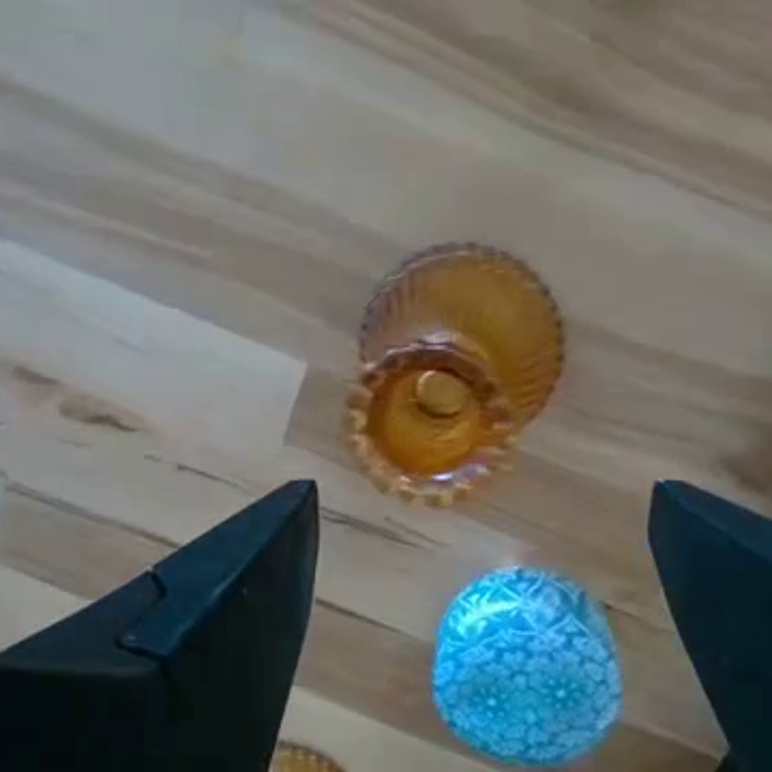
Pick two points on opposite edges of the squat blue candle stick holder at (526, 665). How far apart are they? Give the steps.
Physical span ≈ 6.0 cm
Edges: (434, 666), (618, 666)
Span in pixels = 618 − 434 = 184 px
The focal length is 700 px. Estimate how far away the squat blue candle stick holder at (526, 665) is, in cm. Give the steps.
Distance = focal length × physical span / span in pixels = 700 × 6.0 / 184 = 22.8 cm
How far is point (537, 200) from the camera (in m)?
0.226
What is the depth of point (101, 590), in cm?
28.8
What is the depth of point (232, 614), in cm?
7.0
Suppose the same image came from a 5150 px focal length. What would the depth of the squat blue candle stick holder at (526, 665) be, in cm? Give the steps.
Distance = focal length × physical span / span in pixels = 5150 × 6.0 / 184 = 167.9 cm
